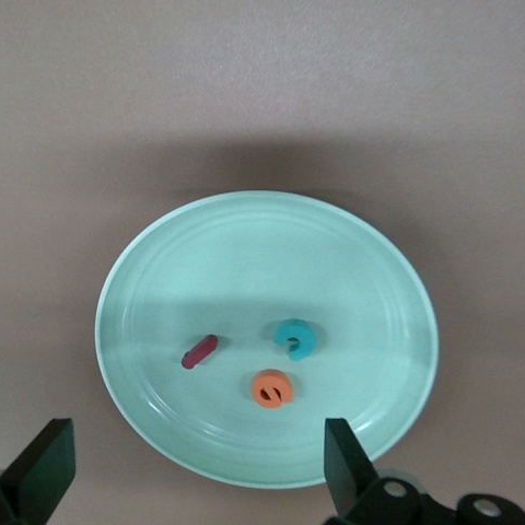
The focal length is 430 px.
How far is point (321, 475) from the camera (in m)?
0.27
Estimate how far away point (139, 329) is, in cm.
26.5
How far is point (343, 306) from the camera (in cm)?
25.0
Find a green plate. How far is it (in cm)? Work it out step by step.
Position in the image: (232, 265)
Edges: (96, 340), (436, 340)
Apparent size = 436 − 96 = 340 px
Real size ≈ 19.4 cm
Distance from the camera = focal length × real size ÷ apparent size = 430 × 19.4 ÷ 340 = 24.5 cm
